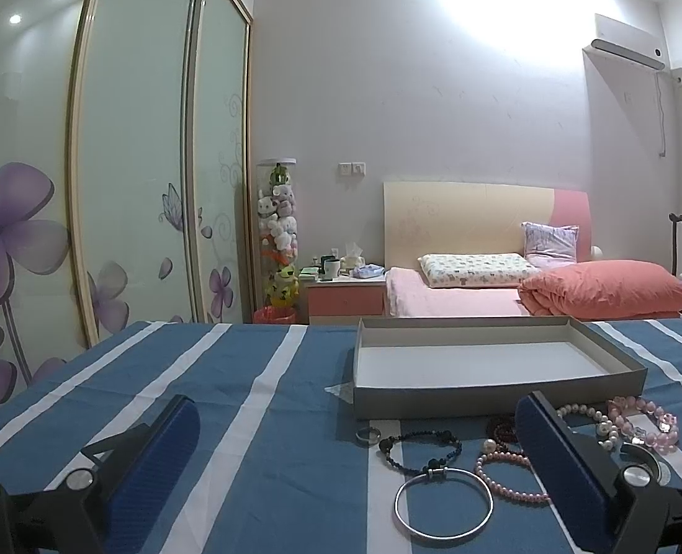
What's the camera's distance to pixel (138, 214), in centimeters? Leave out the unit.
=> 122.2
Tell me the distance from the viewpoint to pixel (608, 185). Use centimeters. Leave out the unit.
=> 226.8
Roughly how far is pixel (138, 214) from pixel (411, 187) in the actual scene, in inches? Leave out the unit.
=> 65.1
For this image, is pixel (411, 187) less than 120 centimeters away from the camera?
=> No.
